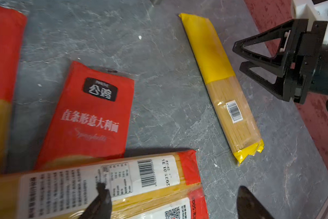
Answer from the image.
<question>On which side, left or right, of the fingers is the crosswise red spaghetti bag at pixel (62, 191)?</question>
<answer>Left.</answer>
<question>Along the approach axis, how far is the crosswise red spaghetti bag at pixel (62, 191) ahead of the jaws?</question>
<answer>About 4.3cm.</answer>
